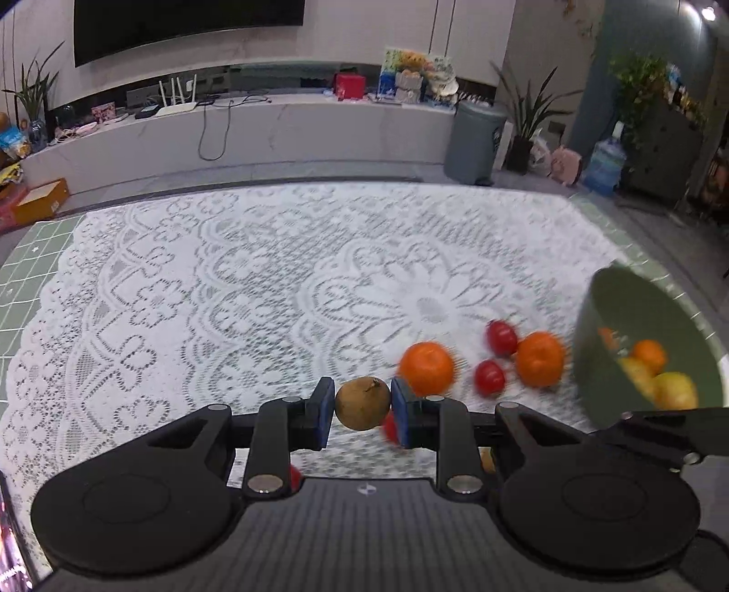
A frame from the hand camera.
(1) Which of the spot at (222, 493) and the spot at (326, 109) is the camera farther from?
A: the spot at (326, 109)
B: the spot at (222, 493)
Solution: A
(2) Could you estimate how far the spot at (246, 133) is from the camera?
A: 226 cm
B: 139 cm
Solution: B
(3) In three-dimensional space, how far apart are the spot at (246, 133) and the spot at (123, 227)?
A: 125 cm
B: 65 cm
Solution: A
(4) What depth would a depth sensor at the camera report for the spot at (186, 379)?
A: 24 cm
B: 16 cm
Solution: A
